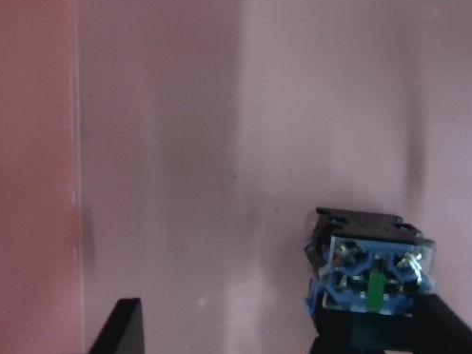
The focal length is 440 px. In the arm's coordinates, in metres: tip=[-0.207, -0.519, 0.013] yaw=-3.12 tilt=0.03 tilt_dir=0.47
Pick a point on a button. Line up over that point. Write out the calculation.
Button: pixel (372, 277)
Spot straight below the gripper: (272, 294)
Error right in the picture ~ 0.028 m
Error up in the picture ~ 0.023 m
Picture right, in the arm's axes = (cos(yaw), sin(yaw)) = (cos(-3.12), sin(-3.12)) = (-1.000, -0.022)
Picture up, in the arm's axes = (-sin(yaw), cos(yaw)) = (0.022, -1.000)
Move = error right * picture right + error up * picture up = 0.028 * (-1.000, -0.022) + 0.023 * (0.022, -1.000) = (-0.027, -0.024) m
Target = tip + move = (-0.207, -0.519) + (-0.027, -0.024) = (-0.234, -0.543) m
Length of the move = sqrt((-0.027)**2 + (-0.024)**2) = 0.036 m
Lined up before moving (within 0.02 m)? 0.036 >= 0.02, so no
